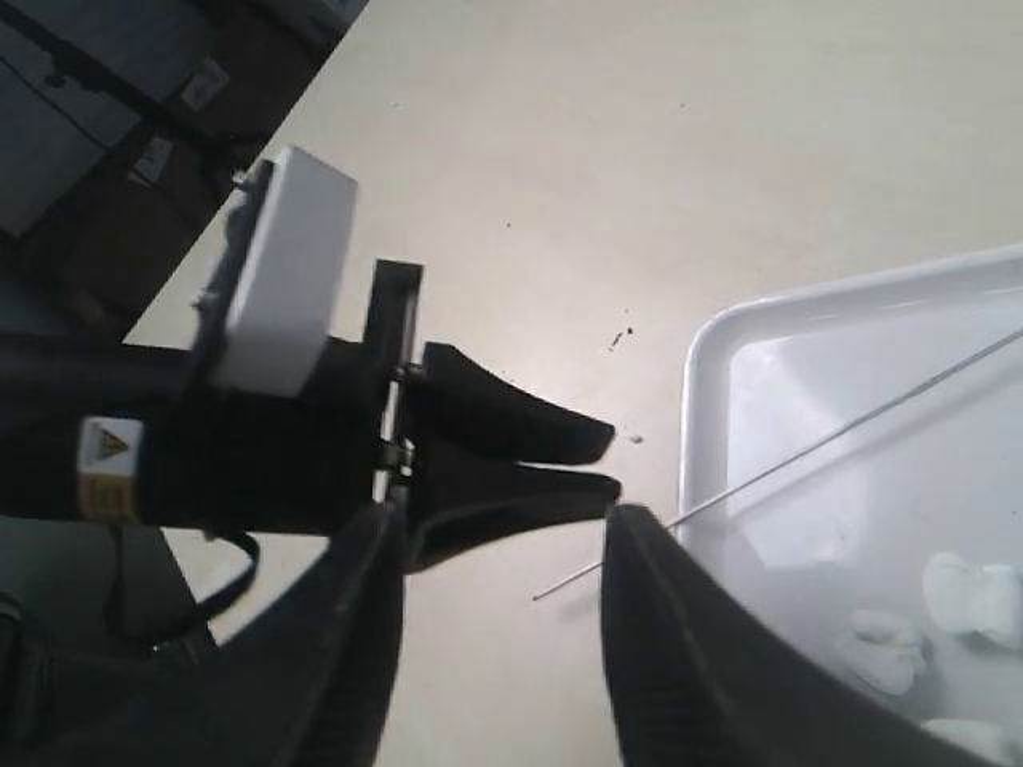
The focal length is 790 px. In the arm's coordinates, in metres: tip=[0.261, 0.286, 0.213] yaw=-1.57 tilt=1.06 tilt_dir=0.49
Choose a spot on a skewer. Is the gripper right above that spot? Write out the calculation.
Skewer: pixel (847, 429)
Where the gripper would land: (913, 701)
Offset right in the image ≈ -0.003 m
Offset up in the image ≈ 0.105 m
Image right, in the arm's axes = (cos(yaw), sin(yaw)) = (cos(-1.57), sin(-1.57)) = (0.001, -1.000)
Image up, in the arm's axes = (-sin(yaw), cos(yaw)) = (1.000, 0.001)
Move = offset right · image right + offset up · image up = -0.003 · (0.001, -1.000) + 0.105 · (1.000, 0.001) = (0.105, 0.003) m
New position = tip + move = (0.261, 0.286) + (0.105, 0.003) = (0.366, 0.289) m
Distance to move = √(0.105² + 0.003²) = 0.105 m
Lined up (within 0.02 m)? 0.105 ≥ 0.02, so no
